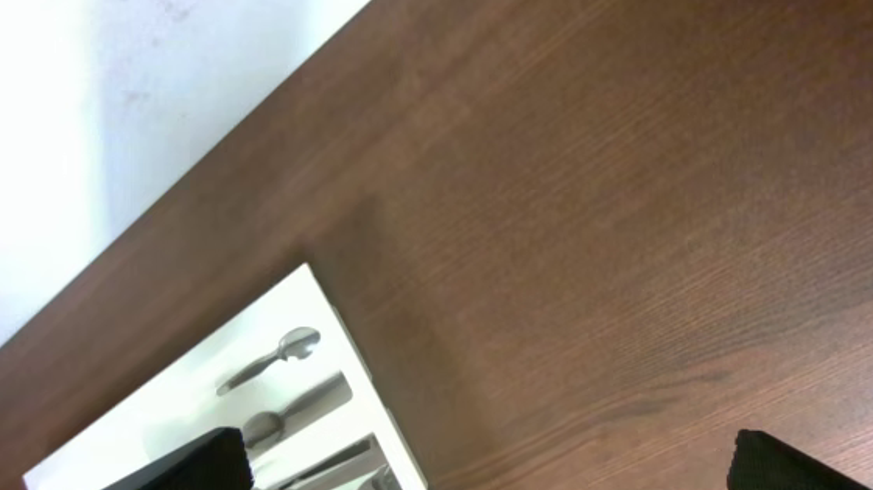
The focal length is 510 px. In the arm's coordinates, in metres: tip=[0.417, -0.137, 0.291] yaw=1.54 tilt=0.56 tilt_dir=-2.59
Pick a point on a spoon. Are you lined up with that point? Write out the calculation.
Spoon: pixel (296, 346)
Where the gripper would land: (615, 327)
Offset right in the image ~ -0.284 m
Offset up in the image ~ -0.028 m
Image right, in the arm's axes = (cos(yaw), sin(yaw)) = (cos(1.54), sin(1.54)) = (0.031, 1.000)
Image up, in the arm's axes = (-sin(yaw), cos(yaw)) = (-1.000, 0.031)
Move = offset right * image right + offset up * image up = -0.284 * (0.031, 1.000) + (-0.028) * (-1.000, 0.031) = (0.019, -0.285) m
Goal = tip + move = (0.417, -0.137) + (0.019, -0.285) = (0.436, -0.422) m
Distance to move = sqrt(0.019**2 + (-0.285)**2) = 0.286 m
Lined up (within 0.02 m)? 0.286 >= 0.02, so no
